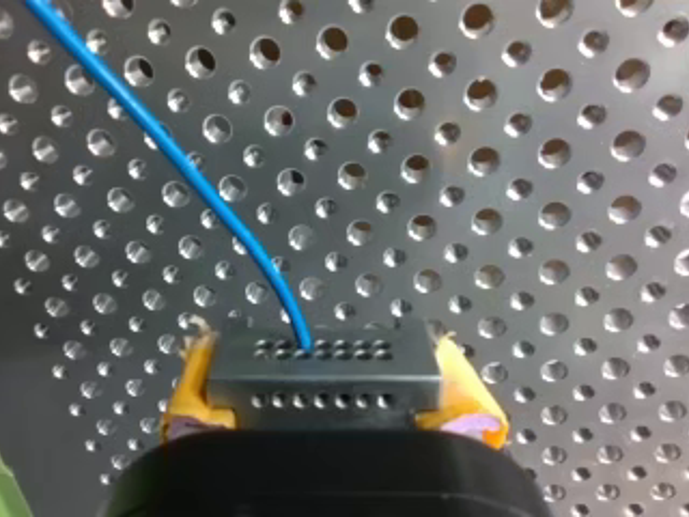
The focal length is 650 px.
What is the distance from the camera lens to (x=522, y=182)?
20.5cm

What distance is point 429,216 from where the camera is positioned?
0.704 feet

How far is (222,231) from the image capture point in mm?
220

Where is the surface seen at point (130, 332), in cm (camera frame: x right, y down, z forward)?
(-8.3, 2.9, 24.6)

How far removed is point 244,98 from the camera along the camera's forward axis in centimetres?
20.1

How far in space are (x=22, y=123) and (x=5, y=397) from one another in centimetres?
12.6

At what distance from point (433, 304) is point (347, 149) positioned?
0.206 ft

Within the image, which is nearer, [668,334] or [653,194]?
[653,194]

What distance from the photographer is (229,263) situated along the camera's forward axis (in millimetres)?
231

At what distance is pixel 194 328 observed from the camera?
0.24 m

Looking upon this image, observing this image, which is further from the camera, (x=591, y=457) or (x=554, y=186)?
(x=591, y=457)

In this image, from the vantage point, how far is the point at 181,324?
0.24 metres

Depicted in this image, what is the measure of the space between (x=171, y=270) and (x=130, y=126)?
5.5 centimetres

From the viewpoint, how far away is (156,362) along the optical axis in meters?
0.26

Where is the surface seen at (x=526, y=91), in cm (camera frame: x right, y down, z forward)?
(5.2, -4.7, 18.9)

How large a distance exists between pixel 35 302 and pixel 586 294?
0.657 feet

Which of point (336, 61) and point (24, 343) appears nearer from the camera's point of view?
point (336, 61)

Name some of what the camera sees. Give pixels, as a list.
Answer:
- blue cable (177,162)
- grey connector (324,360)
